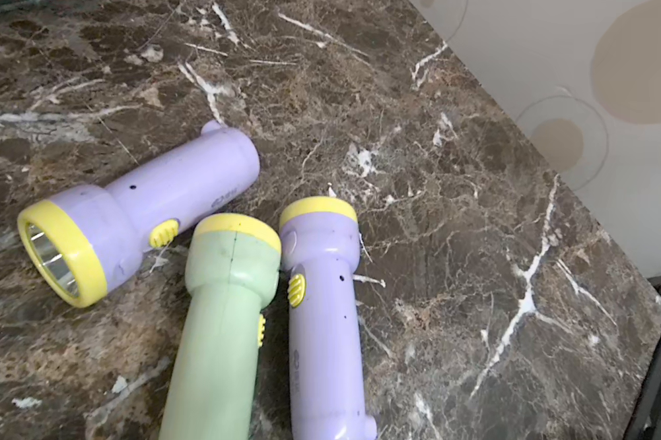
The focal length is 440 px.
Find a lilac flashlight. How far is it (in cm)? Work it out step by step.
Pixel: (317, 220)
Opposite edges: (289, 327), (358, 321)
Size in pixels = √((358 − 289)² + (327 − 321)²) = 69 px
Actual size ≈ 3.4 cm
Depth = focal length × actual size / size in pixels = 440 × 3.4 / 69 = 21.7 cm
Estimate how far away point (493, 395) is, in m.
0.29
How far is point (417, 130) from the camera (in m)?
0.38
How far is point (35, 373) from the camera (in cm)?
19.1
